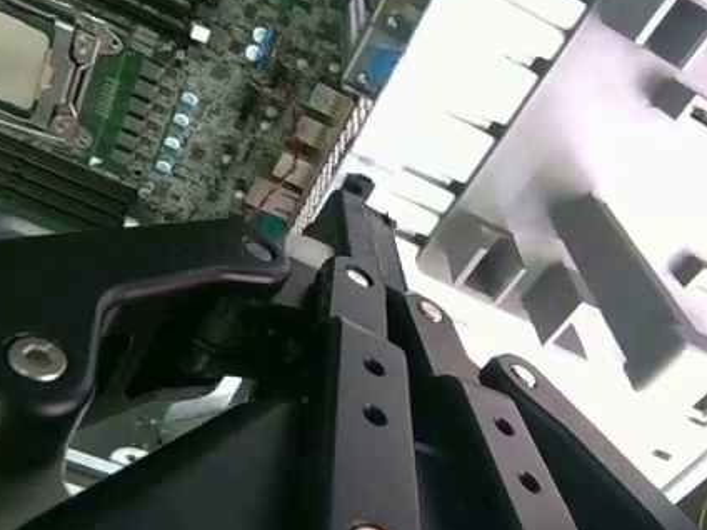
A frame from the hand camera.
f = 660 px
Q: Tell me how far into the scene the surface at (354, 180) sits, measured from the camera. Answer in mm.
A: Somewhere near 199 mm.
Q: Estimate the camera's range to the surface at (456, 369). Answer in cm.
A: The surface at (456, 369) sits about 11.6 cm away.
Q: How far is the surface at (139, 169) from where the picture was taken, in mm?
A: Its depth is about 356 mm.
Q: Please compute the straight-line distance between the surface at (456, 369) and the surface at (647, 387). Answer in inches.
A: It's about 7.5 in.
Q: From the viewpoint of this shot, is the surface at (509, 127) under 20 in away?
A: Yes.
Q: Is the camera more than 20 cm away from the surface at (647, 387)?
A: Yes.
